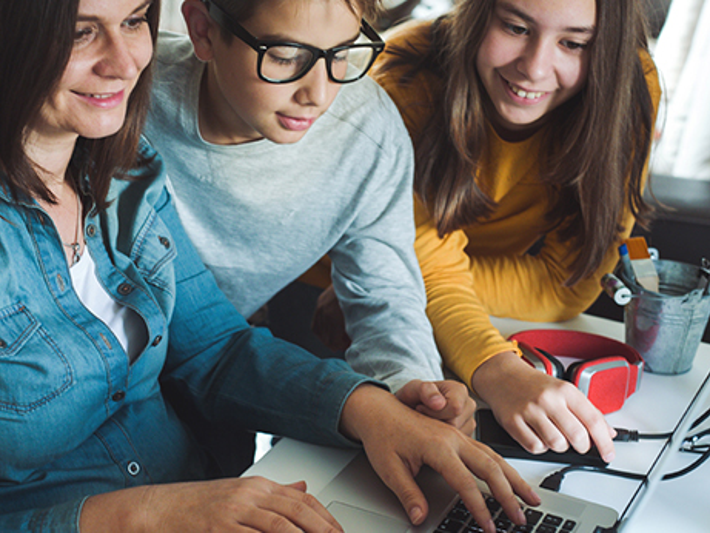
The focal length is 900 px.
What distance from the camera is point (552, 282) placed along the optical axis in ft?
4.48

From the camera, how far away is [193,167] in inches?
47.1

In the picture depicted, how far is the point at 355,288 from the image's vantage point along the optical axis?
1.24 metres

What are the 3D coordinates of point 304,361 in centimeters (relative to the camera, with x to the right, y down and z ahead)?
(-6, 11, 102)

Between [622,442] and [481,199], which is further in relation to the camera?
[481,199]

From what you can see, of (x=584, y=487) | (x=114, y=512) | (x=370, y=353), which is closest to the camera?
(x=114, y=512)

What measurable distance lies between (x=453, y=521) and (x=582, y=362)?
31 cm

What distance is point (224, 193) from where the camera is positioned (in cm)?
121

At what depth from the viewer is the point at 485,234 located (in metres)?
1.53

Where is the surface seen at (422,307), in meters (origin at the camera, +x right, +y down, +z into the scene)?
(0.09, 0.05, 1.22)

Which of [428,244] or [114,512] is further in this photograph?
[428,244]

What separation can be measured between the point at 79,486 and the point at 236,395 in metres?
0.20

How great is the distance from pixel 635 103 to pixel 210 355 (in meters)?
0.73

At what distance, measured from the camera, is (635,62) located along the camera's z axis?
128 cm

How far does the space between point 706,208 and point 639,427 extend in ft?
3.38

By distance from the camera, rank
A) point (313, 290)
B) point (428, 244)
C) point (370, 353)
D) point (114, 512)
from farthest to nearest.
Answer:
point (313, 290)
point (428, 244)
point (370, 353)
point (114, 512)

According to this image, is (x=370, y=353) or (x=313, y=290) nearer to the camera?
(x=370, y=353)

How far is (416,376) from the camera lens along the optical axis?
1068mm

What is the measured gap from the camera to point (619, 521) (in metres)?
0.78

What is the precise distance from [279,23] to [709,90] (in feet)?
5.80

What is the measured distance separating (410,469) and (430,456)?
2 cm

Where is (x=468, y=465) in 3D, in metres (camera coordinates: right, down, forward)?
(0.11, 0.19, 0.86)

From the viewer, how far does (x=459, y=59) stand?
1305mm
